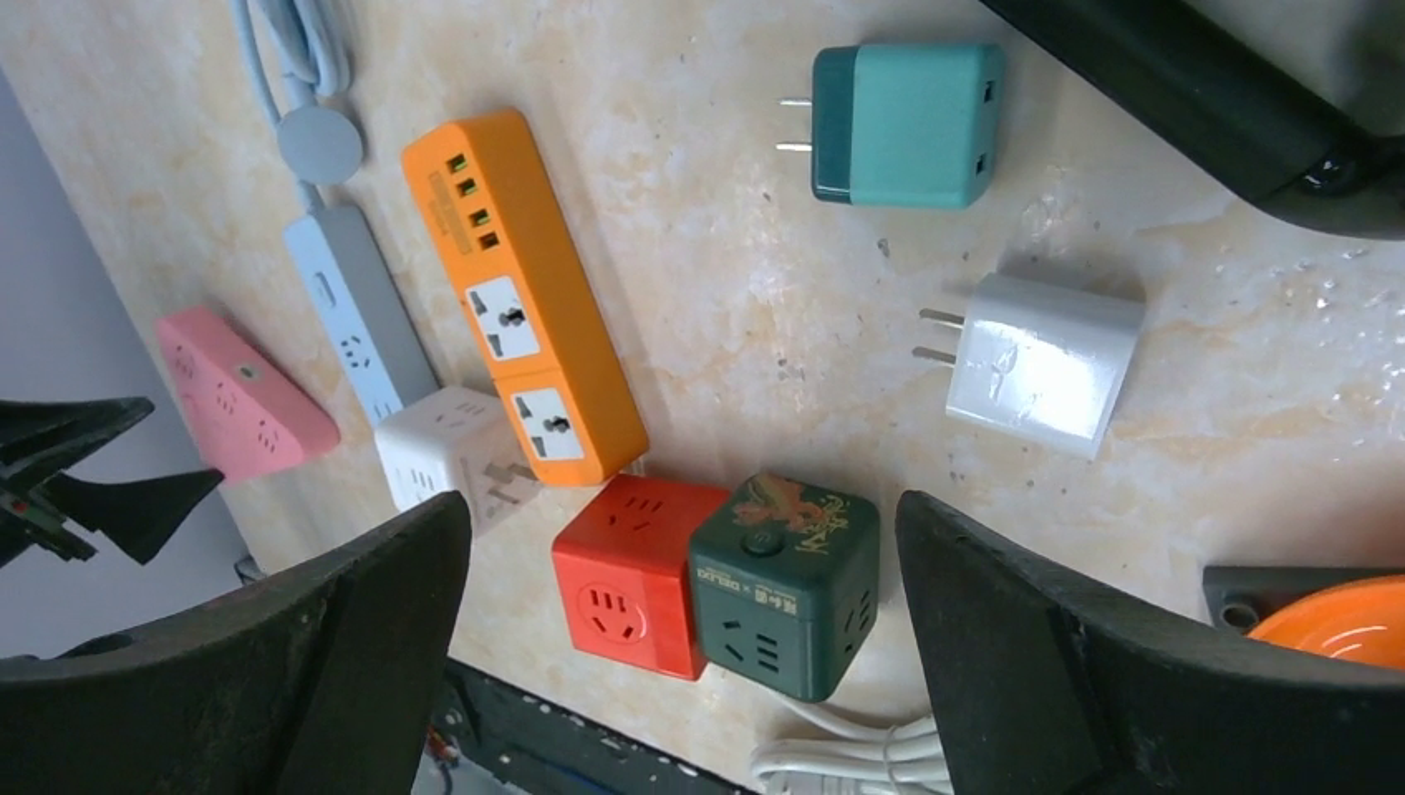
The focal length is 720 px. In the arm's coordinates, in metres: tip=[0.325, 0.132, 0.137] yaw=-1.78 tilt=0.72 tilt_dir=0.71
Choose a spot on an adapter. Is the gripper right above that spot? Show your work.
Adapter: at (782, 550)
Going straight down, the gripper lands at: (894, 333)
Offset right in the picture ≈ -0.016 m
Offset up in the picture ≈ -0.070 m
Picture right, in the arm's axes = (cos(yaw), sin(yaw)) = (cos(-1.78), sin(-1.78)) = (-0.208, -0.978)
Picture up, in the arm's axes = (-sin(yaw), cos(yaw)) = (0.978, -0.208)
Move = offset right × picture right + offset up × picture up = -0.016 × (-0.208, -0.978) + (-0.070) × (0.978, -0.208) = (-0.065, 0.030) m
Goal = tip + move = (0.325, 0.132) + (-0.065, 0.030) = (0.260, 0.162) m
Distance to move = √((-0.065)² + 0.030²) = 0.072 m
Lined up (within 0.02 m)? 0.072 ≥ 0.02, so no
